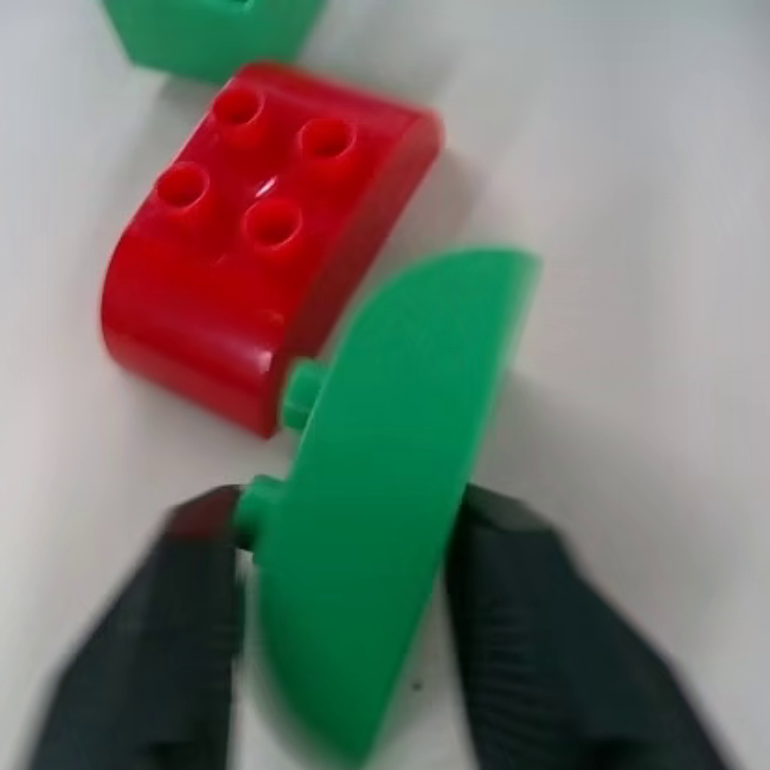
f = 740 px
Query: Taking image rows numbered from the top, is the row of the larger green block @ (192, 38) minus the row of the red block @ (236, 268) positive or negative?
Result: Negative
Query: To move the red block @ (236, 268) to the centre of the picture, should it be slid left or right?
Result: Right
